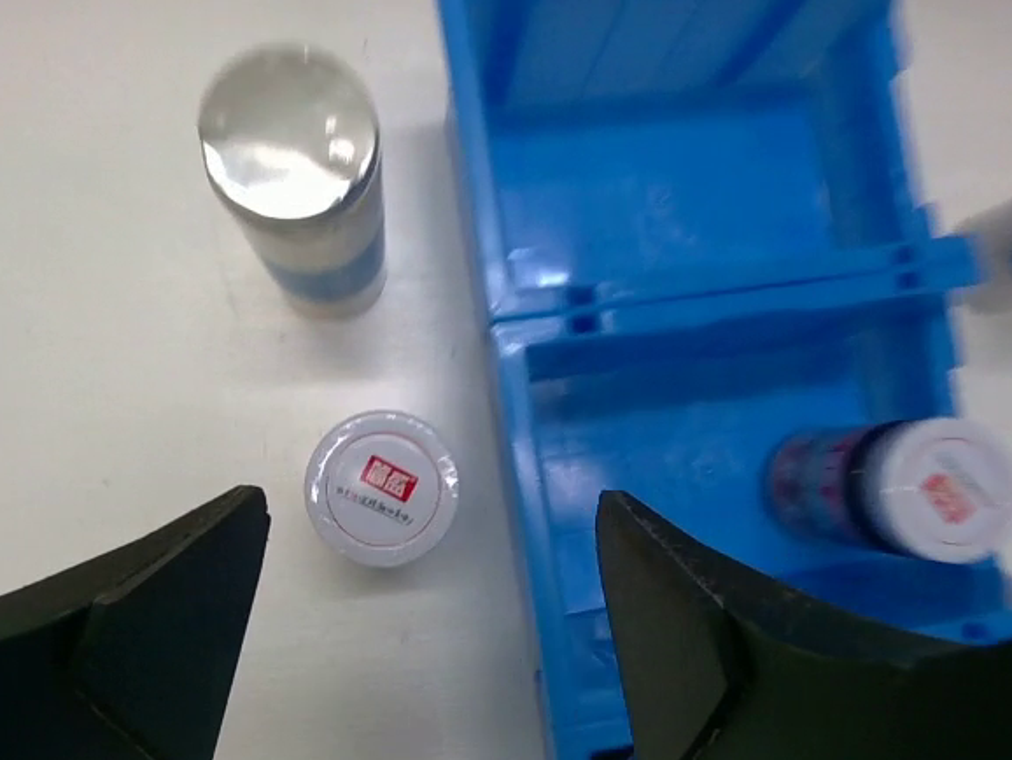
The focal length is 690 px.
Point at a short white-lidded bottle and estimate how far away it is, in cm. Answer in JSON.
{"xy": [382, 473], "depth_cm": 26.8}
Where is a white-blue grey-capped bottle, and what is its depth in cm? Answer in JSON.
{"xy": [288, 130], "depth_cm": 21.8}
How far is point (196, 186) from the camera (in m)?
0.36
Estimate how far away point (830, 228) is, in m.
0.39
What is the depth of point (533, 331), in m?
0.26
